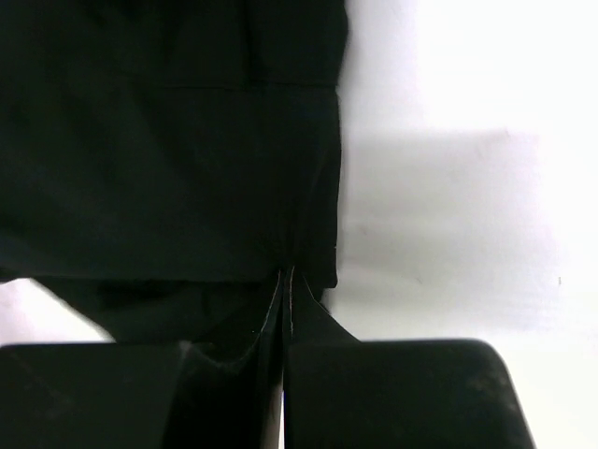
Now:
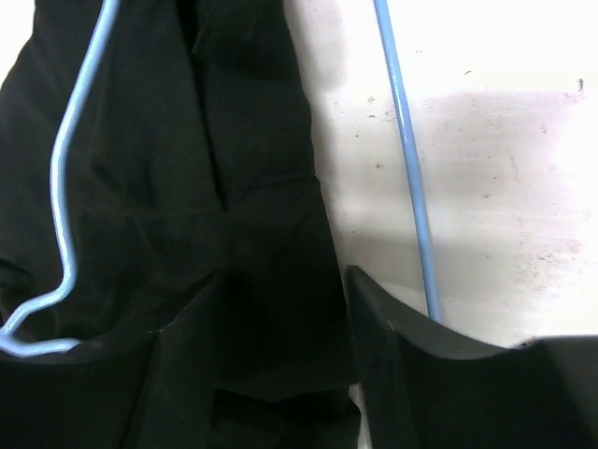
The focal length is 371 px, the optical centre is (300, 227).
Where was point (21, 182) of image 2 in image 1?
out of view
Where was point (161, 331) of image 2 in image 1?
on the gripper
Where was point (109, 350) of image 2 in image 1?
on the gripper
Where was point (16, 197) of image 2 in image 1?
out of view
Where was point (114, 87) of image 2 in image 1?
out of view
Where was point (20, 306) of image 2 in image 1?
out of view
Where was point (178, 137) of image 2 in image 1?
out of view
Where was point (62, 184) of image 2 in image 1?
out of view
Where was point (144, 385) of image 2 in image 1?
on the gripper
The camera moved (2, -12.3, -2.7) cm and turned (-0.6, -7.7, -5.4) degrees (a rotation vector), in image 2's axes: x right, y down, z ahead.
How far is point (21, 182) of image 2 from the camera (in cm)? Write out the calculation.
Same point in image 1: out of view, so can't triangulate
Estimated depth ≈ 20.7 cm
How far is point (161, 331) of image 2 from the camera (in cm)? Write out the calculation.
Same point in image 1: it moves with the camera, so can't triangulate
Estimated depth ≈ 8.3 cm
